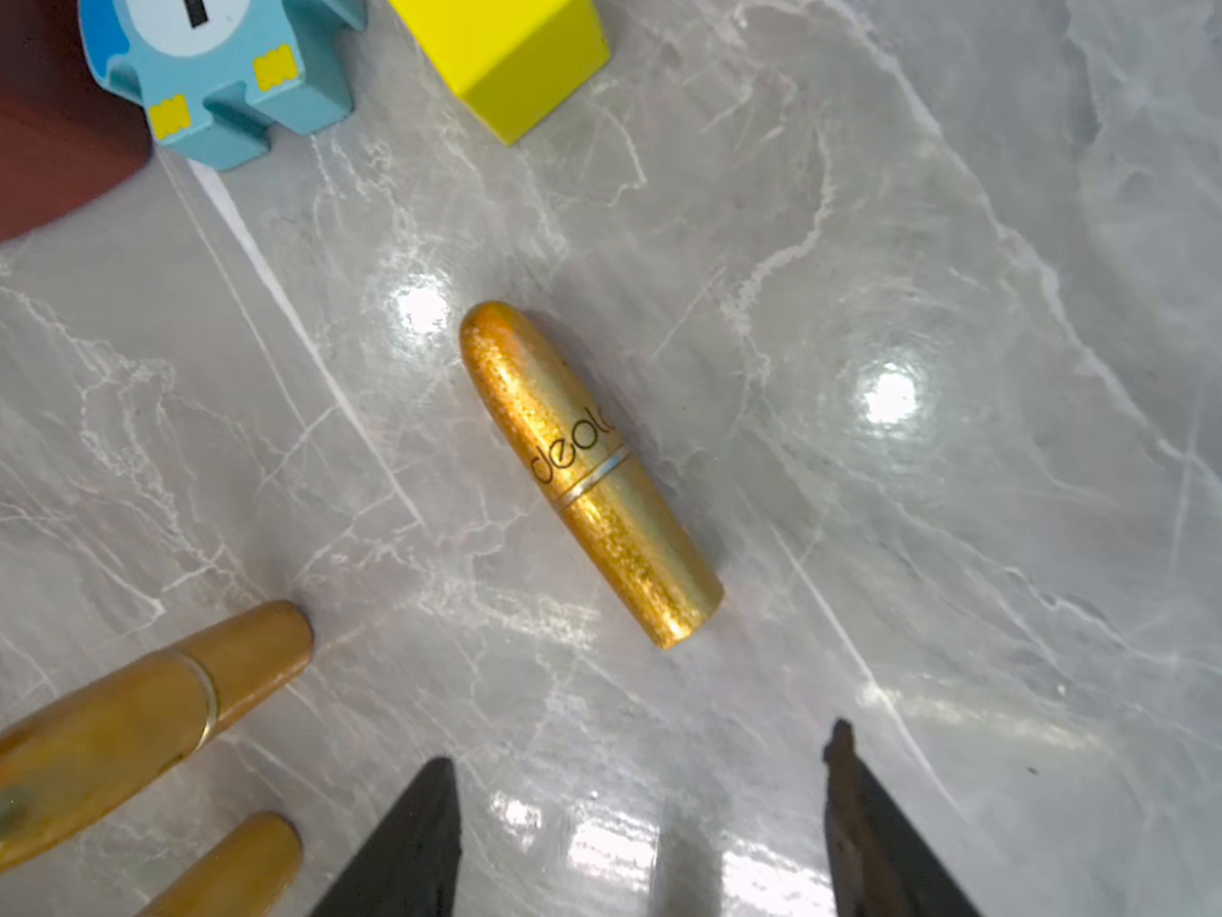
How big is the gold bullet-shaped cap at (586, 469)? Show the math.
True span ≈ 7.4 cm
Endpoints: (477, 306), (695, 630)
Apparent span = √((695 - 477)² + (630 - 306)²) = 391 px
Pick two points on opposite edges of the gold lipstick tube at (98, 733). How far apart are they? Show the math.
True span ≈ 1.8 cm
Endpoints: (74, 693), (134, 793)
Apparent span = √((134 - 74)² + (793 - 693)²) = 117 px
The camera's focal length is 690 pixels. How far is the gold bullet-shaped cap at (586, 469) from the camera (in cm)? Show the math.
Distance = focal length × true span / apparent span = 690 × 7.4 / 391 = 13.1 cm
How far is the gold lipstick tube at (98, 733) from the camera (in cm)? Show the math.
Distance = focal length × true span / apparent span = 690 × 1.8 / 117 = 10.6 cm
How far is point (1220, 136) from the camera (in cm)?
13.4
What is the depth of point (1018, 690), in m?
0.142
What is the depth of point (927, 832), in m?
0.145
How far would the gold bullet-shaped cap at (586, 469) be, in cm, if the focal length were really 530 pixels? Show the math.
Distance = focal length × true span / apparent span = 530 × 7.4 / 391 = 10.0 cm
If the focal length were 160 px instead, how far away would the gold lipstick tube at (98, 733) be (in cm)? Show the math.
Distance = focal length × true span / apparent span = 160 × 1.8 / 117 = 2.5 cm
